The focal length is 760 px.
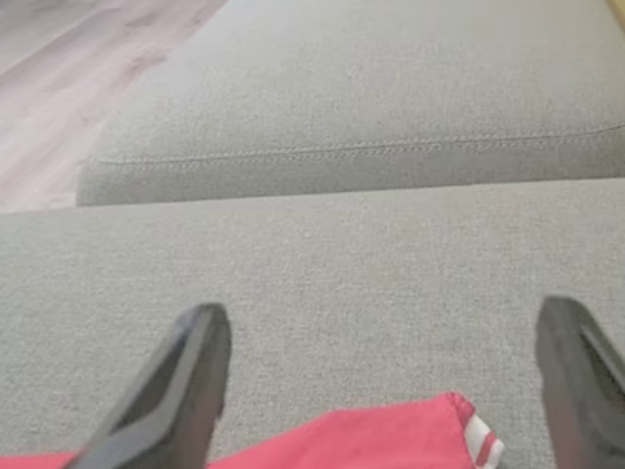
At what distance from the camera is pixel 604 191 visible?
0.443 metres

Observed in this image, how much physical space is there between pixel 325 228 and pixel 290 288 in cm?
7.1

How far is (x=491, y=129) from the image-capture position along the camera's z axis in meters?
0.635

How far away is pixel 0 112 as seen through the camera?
2.005 meters

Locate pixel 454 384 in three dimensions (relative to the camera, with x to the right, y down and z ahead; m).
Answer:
(0.058, 0.061, 0.303)

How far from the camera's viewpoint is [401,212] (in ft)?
1.487

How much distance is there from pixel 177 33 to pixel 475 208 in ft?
7.066

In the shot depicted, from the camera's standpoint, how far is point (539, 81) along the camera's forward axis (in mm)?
668

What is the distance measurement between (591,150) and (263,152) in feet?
0.917

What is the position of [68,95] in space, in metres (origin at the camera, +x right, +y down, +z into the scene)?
(-0.625, -0.359, 2.040)

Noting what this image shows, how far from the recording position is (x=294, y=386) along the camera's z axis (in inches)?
12.54

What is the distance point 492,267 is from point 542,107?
0.317 meters

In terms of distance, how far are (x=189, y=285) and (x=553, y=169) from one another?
350mm

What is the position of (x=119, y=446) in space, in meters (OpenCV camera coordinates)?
(-0.021, 0.023, 0.083)

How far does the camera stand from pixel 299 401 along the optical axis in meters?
0.309

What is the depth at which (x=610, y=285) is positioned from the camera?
343 millimetres

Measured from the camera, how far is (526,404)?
0.933 feet
